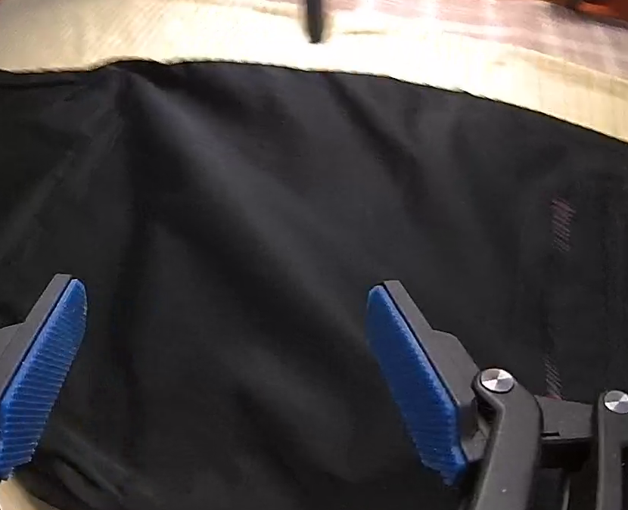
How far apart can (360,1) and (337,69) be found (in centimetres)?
7.4

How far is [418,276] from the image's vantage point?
0.211 meters

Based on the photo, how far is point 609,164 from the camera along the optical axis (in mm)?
229

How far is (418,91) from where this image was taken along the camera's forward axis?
259mm

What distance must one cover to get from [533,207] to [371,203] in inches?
3.41

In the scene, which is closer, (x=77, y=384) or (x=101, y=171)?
(x=77, y=384)

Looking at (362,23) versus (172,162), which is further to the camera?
(362,23)

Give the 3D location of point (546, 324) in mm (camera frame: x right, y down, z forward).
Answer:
(106, 35, 193)

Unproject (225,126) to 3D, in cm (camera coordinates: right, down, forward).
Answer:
(-5.0, -7.3, 25.8)

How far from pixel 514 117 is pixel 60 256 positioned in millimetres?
266

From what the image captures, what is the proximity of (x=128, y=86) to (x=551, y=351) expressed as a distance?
29.2 cm

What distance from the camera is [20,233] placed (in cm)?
23.3

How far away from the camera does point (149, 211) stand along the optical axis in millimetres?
232

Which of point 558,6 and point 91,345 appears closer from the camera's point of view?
point 91,345

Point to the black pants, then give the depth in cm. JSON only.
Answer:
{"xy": [258, 231], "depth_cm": 22.5}

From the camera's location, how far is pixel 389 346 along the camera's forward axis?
0.111 m

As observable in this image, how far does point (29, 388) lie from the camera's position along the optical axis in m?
0.073

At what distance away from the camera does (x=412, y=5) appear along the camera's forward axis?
0.997 feet
